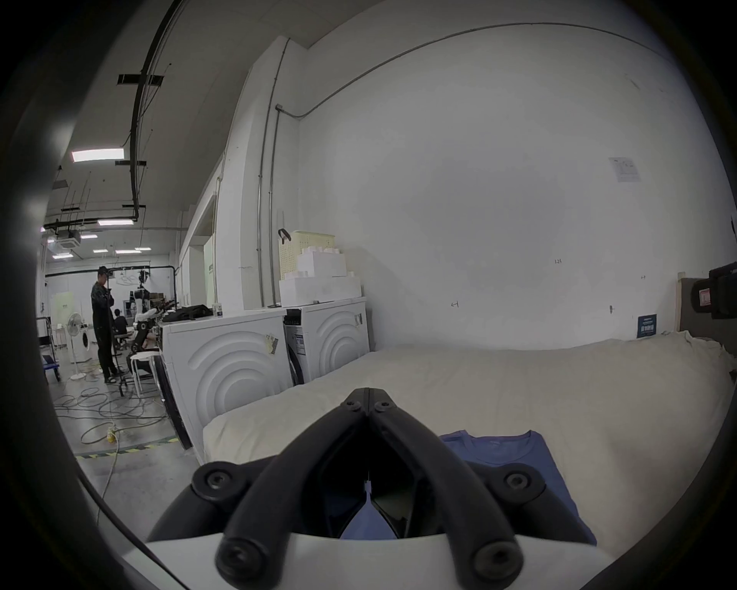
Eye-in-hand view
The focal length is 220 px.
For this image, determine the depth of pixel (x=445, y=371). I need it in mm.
881 mm or so.

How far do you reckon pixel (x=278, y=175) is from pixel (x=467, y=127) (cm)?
That's roughly 179.2 cm.

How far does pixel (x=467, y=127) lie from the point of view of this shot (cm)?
106.7 cm from the camera.

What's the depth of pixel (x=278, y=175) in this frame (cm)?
189.4 cm or so.

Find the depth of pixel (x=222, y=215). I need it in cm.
Maybe 193.6 cm.

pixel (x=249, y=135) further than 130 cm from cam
Yes

